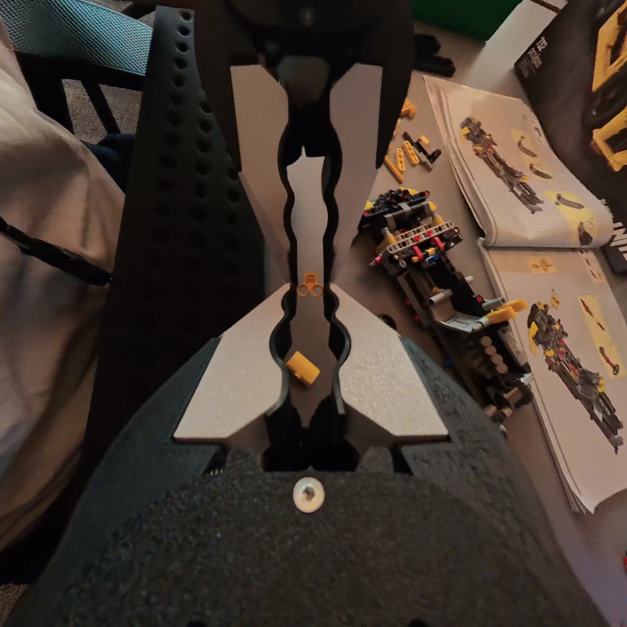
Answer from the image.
Operator: For this photo, is the point at (447, 29) or the point at (24, 211) closer to the camera? Use a full sentence.
Robot: From the camera's viewpoint, the closer of the point at (447, 29) and the point at (24, 211) is the point at (24, 211).
Operator: Find the distance between the point at (621, 437) and the camera. In inches, please. Use a full sentence.
Robot: The point at (621, 437) lies at roughly 10.7 inches from the camera.
Operator: Which of these is closer to the viewer: the point at (392, 77) or the point at (130, 572)? Use a full sentence.
Robot: Between the point at (392, 77) and the point at (130, 572), the one more in the foreground is the point at (130, 572).
Operator: Compared with the point at (516, 557), is the point at (409, 105) closer to the camera? (yes/no)
Robot: No
